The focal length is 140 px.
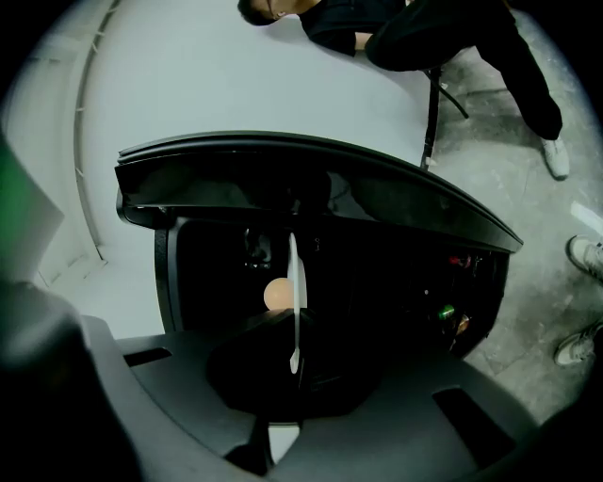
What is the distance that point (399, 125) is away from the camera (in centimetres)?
51.5

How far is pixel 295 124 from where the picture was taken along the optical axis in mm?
566

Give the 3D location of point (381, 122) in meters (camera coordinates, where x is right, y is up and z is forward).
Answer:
(0.388, 0.564, 0.519)

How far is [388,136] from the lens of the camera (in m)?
0.55

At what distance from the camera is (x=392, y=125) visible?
52.0cm

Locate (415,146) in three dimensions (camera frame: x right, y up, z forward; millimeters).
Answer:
(626, 506, 565)

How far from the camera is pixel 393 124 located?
517mm

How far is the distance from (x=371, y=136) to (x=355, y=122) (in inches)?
3.96

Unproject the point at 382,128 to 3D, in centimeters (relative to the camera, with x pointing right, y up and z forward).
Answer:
(40.0, 54.0, 53.1)

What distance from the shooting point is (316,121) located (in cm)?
56.5

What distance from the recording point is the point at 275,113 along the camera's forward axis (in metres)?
0.53

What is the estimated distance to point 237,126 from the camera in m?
0.54

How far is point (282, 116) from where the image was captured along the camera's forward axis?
1.781ft

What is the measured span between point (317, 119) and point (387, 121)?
35.1cm
